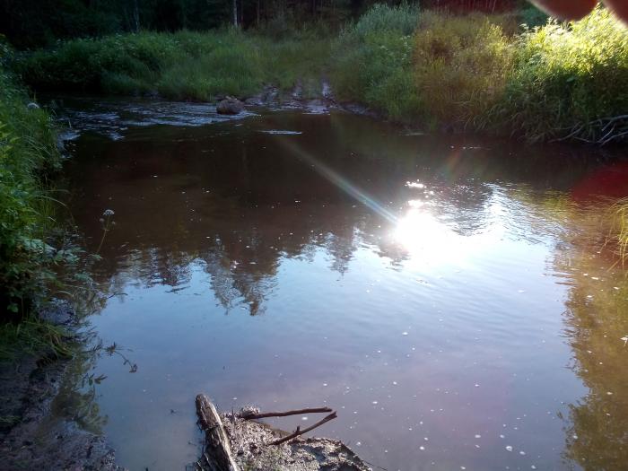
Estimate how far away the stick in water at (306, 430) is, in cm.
288.9
